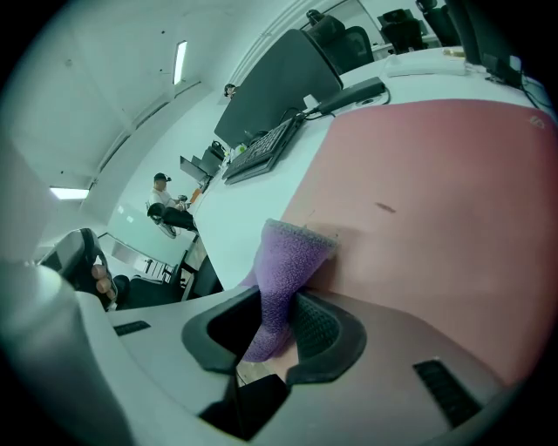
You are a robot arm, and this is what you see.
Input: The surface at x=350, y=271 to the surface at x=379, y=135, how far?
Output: 18.4 cm
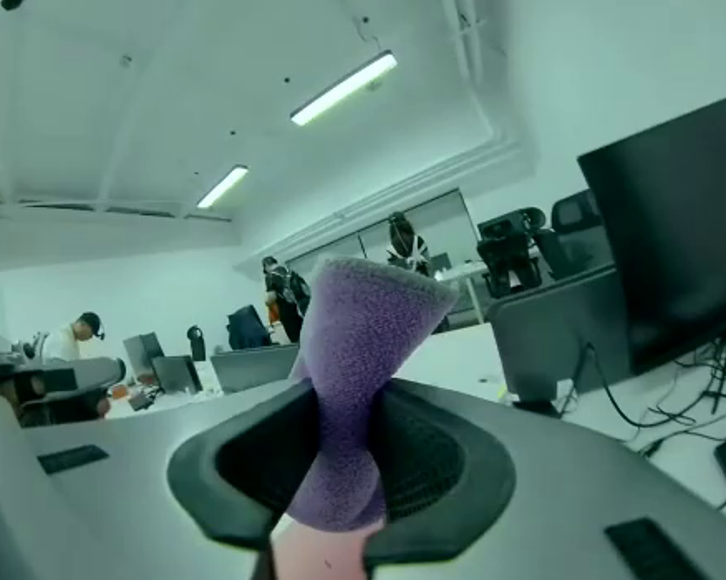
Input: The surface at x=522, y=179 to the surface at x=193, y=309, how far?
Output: 532.0 cm
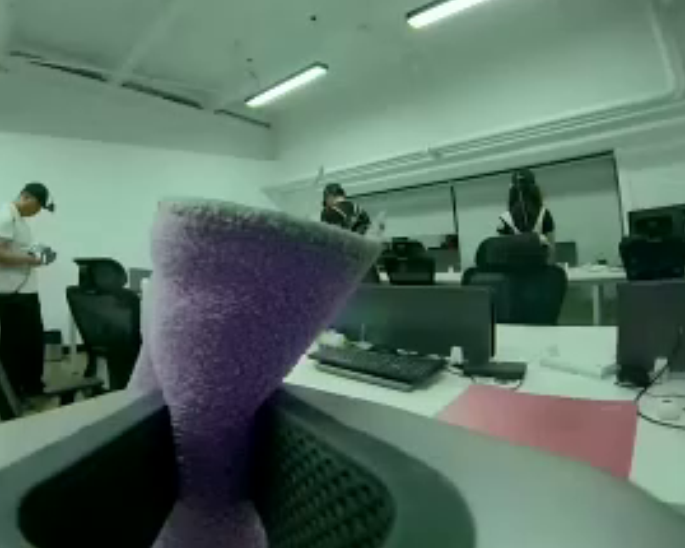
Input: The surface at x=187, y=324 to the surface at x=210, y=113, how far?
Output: 560.0 cm
